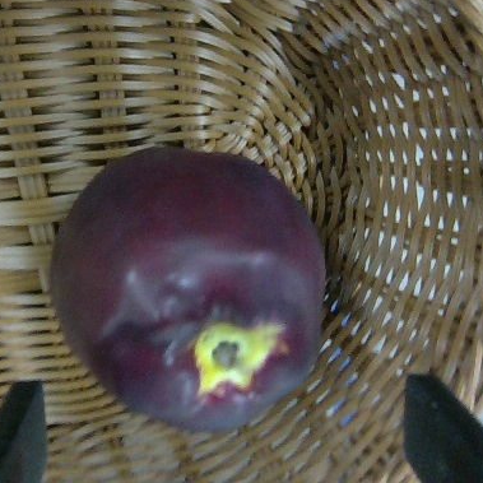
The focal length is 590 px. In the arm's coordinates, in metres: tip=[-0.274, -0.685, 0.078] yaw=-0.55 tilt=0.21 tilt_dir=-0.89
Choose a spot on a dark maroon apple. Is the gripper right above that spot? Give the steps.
Dark maroon apple: at (187, 269)
Spot straight below the gripper: (220, 390)
Error right in the image: about -0.010 m
Error up in the image: about 0.038 m
Image right, in the arm's axes = (cos(yaw), sin(yaw)) = (cos(-0.55), sin(-0.55)) = (0.853, -0.523)
Image up, in the arm's axes = (-sin(yaw), cos(yaw)) = (0.523, 0.853)
Move = error right * image right + error up * image up = -0.010 * (0.853, -0.523) + 0.038 * (0.523, 0.853) = (0.011, 0.038) m
New position = tip + move = (-0.274, -0.685) + (0.011, 0.038) = (-0.263, -0.647) m
Distance to move = sqrt(0.011^2 + 0.038^2) = 0.040 m
Lined up (within 0.02 m)? 0.040 >= 0.02, so no
